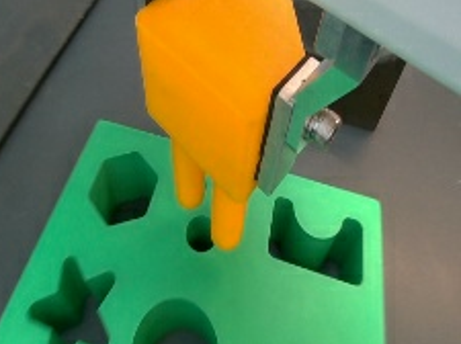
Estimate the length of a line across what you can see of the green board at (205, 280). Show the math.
Physical size ≈ 23.5 cm
Edges: (21, 280), (382, 280)
Size in pixels = 382 − 21 = 361 px
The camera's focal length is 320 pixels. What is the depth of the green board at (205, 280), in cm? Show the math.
Distance = focal length × physical size / size in pixels = 320 × 23.5 / 361 = 20.8 cm
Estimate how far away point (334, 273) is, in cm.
25.5
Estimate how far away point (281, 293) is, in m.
0.202
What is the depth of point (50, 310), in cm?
21.7
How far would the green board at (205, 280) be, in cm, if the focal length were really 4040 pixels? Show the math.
Distance = focal length × physical size / size in pixels = 4040 × 23.5 / 361 = 263.0 cm
